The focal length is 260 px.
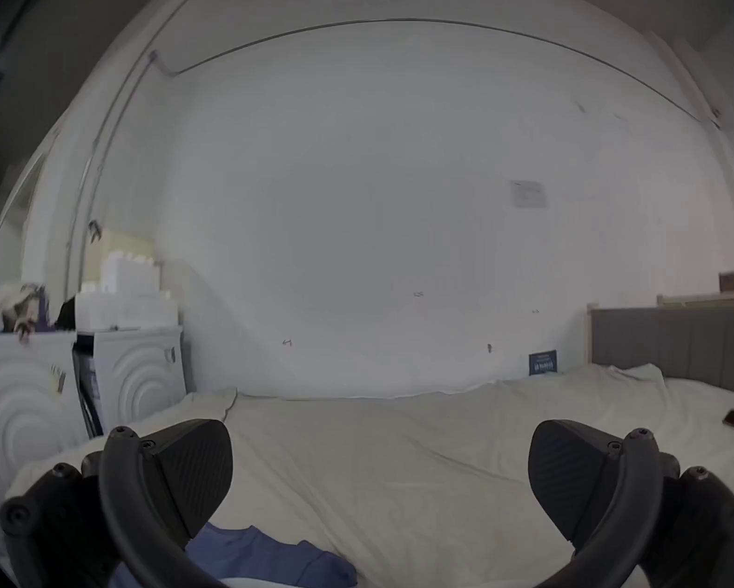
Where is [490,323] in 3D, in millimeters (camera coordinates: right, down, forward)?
(596, 142, 1190)

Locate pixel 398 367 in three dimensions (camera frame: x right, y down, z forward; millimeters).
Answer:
(147, 343, 1204)

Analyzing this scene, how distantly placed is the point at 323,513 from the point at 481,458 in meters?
0.38

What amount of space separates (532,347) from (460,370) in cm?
40.6

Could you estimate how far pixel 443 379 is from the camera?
46.56 inches

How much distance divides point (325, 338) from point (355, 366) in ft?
0.64

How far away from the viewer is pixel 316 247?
4.199ft

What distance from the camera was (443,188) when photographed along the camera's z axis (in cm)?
124.9

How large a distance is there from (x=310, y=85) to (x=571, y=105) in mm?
1869

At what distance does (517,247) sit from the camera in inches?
47.27

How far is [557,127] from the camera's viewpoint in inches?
47.68

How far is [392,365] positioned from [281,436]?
0.63 m

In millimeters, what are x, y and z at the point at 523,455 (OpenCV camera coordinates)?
(373, 392, 487)

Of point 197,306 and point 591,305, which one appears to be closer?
point 591,305

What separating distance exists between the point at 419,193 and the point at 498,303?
67.3 cm

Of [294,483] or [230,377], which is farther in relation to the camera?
[230,377]

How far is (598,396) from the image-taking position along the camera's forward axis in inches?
25.59

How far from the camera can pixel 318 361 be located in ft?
4.06

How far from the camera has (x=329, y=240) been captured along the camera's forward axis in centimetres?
127.7

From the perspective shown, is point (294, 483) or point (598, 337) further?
point (598, 337)

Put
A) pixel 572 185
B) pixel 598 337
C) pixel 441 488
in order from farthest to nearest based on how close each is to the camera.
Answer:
1. pixel 572 185
2. pixel 598 337
3. pixel 441 488

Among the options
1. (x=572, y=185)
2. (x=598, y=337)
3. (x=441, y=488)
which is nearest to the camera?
(x=441, y=488)

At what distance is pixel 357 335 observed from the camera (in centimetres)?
123.3
